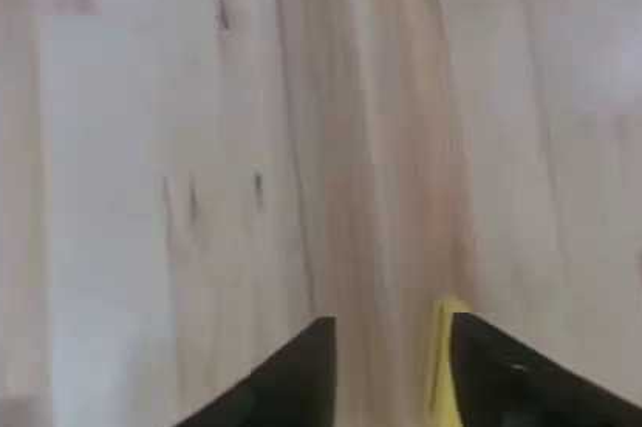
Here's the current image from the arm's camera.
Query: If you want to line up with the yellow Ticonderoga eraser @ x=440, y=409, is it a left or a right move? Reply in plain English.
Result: Pretty sure it's right.
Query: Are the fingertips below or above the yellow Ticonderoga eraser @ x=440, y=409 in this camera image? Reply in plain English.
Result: The fingertips appear above the yellow Ticonderoga eraser @ x=440, y=409 in the camera image.
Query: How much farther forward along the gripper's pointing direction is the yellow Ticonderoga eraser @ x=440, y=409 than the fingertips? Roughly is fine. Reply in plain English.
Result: It's 8 centimeters.
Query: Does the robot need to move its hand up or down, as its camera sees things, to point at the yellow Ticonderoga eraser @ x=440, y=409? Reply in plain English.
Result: Go down.
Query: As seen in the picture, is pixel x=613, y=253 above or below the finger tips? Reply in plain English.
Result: In the picture, pixel x=613, y=253 is above the finger tips.
